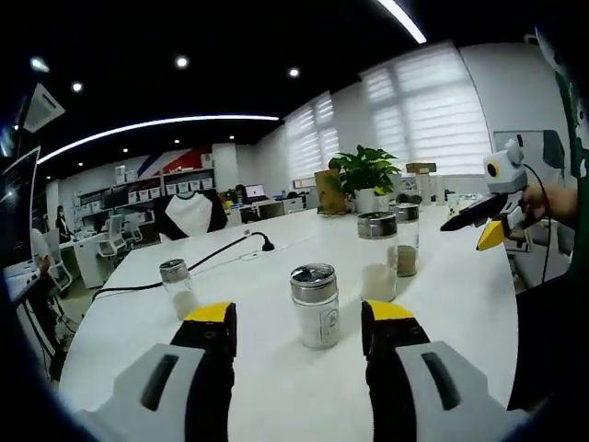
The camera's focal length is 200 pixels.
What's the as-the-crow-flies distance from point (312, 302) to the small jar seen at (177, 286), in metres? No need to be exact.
0.20 metres

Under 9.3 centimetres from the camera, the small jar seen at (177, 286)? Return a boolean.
False

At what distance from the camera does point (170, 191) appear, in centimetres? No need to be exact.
395 centimetres

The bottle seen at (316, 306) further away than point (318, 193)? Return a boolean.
False

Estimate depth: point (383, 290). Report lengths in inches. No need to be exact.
9 inches

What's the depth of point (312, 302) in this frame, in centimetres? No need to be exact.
16 centimetres

